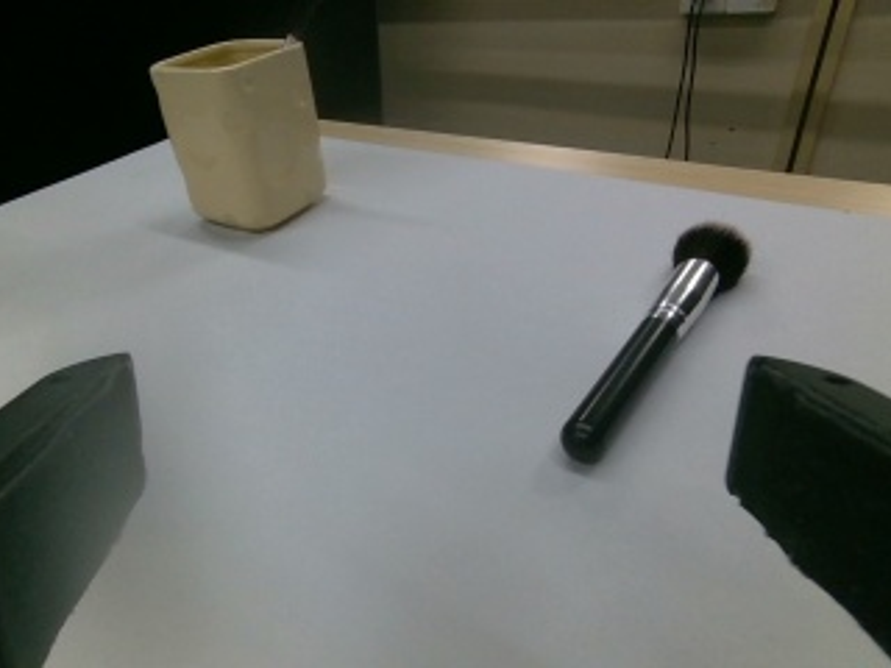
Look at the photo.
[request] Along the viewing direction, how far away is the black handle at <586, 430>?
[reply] 0.214 metres
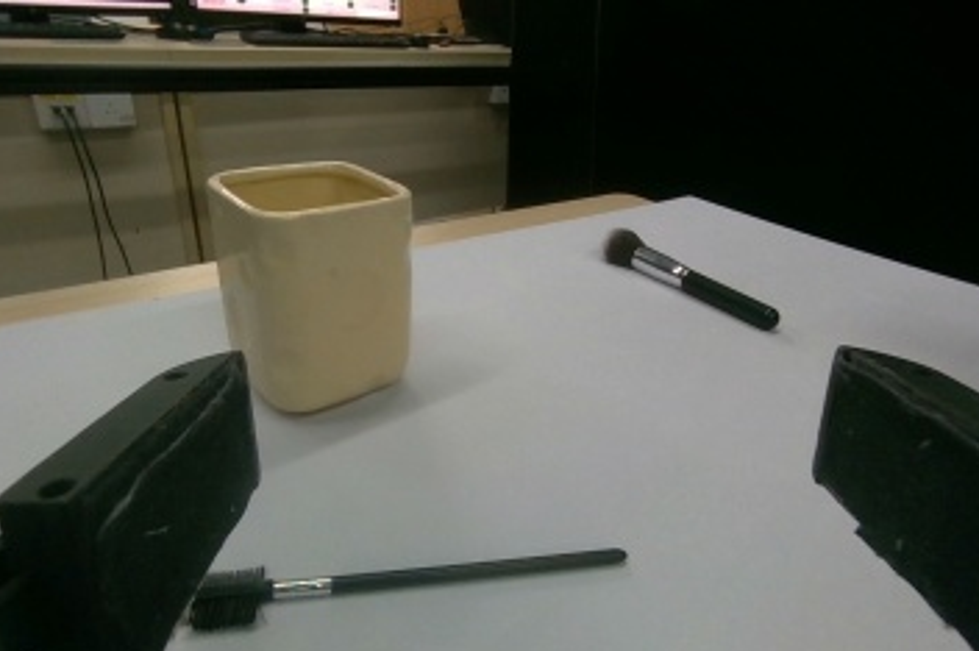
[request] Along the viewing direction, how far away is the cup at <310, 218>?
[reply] 0.259 metres
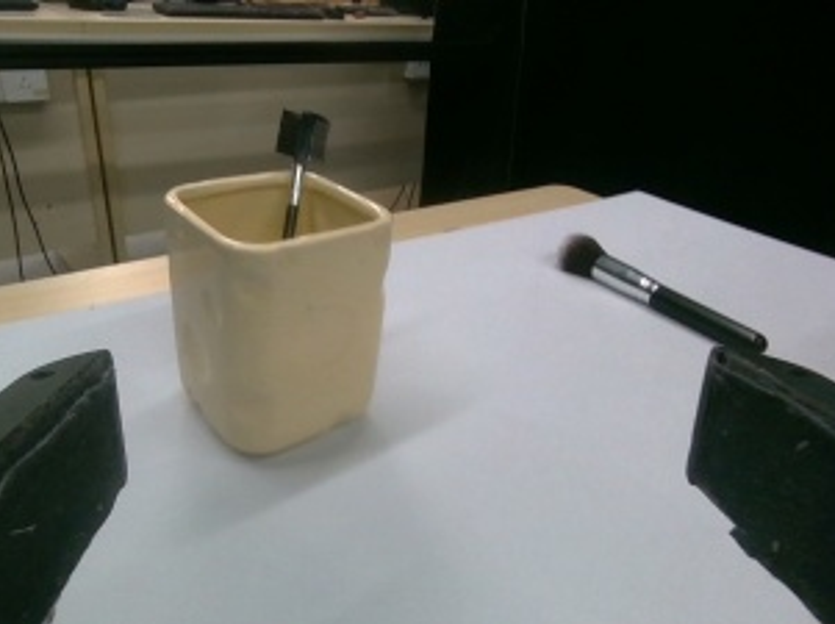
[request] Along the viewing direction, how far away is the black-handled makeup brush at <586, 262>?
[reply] 0.470 metres
